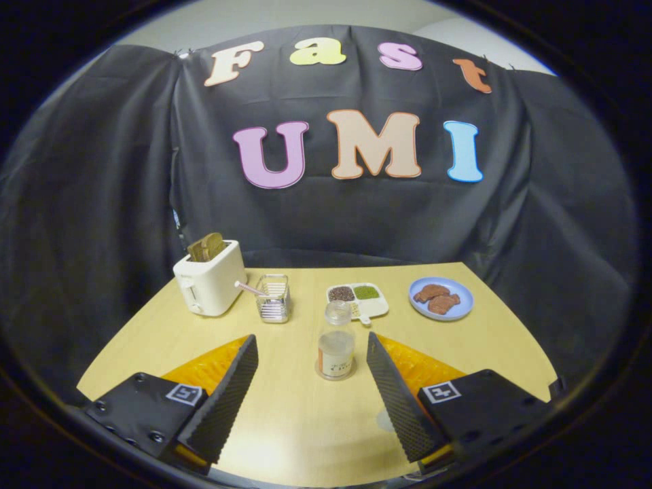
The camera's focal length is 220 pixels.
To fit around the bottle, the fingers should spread 5 centimeters.
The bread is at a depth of 53 centimeters.
